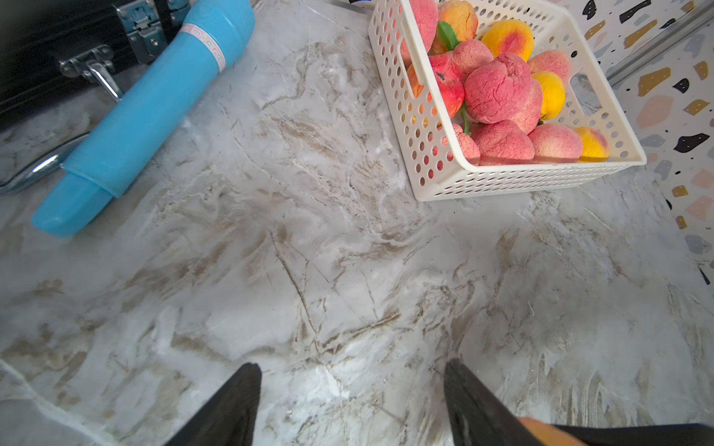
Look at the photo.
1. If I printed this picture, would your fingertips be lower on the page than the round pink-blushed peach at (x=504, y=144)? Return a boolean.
true
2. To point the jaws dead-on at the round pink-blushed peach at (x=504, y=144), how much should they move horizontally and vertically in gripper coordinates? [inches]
right: 6.3 / up: 1.8
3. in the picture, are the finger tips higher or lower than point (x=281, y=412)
higher
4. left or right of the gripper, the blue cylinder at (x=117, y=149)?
left
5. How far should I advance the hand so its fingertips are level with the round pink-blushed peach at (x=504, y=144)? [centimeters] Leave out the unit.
21.4
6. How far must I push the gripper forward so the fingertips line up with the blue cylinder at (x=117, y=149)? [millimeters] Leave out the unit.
112
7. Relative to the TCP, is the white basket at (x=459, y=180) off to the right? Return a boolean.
true
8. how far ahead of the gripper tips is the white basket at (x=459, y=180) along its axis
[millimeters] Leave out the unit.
170
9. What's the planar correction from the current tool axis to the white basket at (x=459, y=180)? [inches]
right: 4.0 / up: 0.8
